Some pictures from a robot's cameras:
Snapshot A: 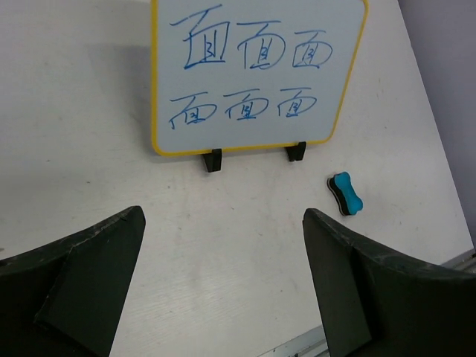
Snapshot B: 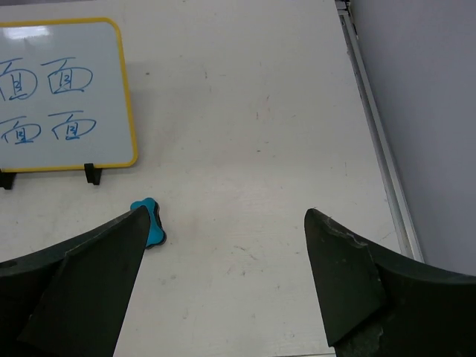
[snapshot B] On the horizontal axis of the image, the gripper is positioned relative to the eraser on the right.
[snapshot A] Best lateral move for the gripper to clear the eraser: left.
